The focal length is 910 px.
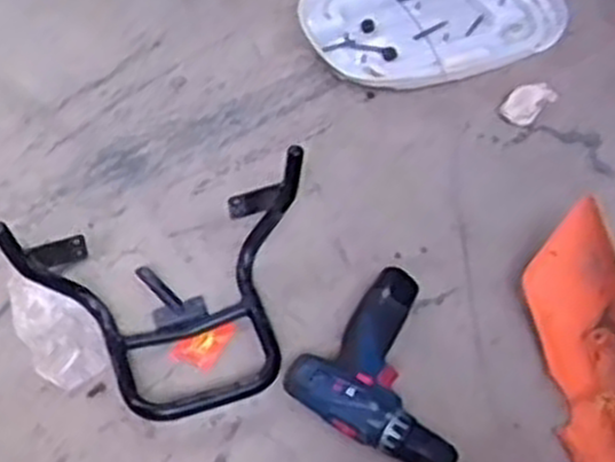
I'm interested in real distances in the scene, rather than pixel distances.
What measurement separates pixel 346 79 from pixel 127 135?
12.41 inches

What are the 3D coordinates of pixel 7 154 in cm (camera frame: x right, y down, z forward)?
(-39.9, -10.2, 118.5)

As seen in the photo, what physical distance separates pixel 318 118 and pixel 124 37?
0.37m

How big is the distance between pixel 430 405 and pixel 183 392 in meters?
0.25

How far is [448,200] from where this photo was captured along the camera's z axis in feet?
3.73

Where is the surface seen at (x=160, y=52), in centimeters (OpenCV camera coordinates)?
(-22.0, -26.8, 135.2)

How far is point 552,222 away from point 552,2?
16.43 inches

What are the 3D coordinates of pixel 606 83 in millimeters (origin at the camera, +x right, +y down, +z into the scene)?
(404, -201, 1283)

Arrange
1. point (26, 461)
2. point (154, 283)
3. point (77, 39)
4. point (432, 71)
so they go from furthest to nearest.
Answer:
point (77, 39)
point (432, 71)
point (154, 283)
point (26, 461)

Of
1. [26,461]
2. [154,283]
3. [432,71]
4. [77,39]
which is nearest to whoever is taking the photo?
[26,461]

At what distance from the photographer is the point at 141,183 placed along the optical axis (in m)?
1.16

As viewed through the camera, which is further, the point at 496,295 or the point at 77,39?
the point at 77,39

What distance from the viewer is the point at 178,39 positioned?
1.37 meters

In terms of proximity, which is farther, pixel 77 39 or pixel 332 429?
pixel 77 39

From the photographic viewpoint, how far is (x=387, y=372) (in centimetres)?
96.1

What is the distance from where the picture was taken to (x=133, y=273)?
1071mm

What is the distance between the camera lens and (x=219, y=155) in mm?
1200

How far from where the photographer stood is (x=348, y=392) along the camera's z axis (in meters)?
0.92

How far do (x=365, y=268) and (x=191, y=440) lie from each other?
285 mm

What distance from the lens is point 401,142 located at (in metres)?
1.21

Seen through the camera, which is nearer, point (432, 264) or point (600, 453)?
point (600, 453)

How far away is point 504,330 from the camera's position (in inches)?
40.35

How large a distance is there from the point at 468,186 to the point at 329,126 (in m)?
0.20
